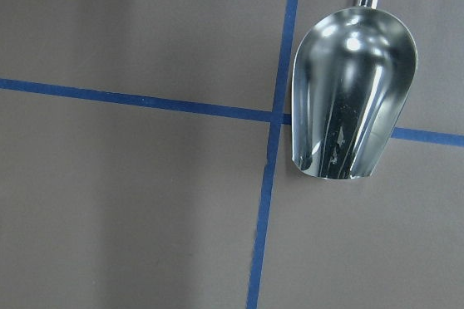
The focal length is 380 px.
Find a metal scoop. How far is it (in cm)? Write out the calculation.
Position in the image: (352, 91)
Edges: (303, 38), (413, 75)
Size in the image = sqrt((413 - 303)^2 + (75 - 38)^2) = 116 px
Real size: about 9.3 cm
Distance from the camera = focal length * real size / size in the image = 380 * 9.3 / 116 = 30.5 cm
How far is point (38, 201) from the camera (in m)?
0.374
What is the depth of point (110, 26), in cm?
36.9
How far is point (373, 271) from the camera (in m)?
0.351
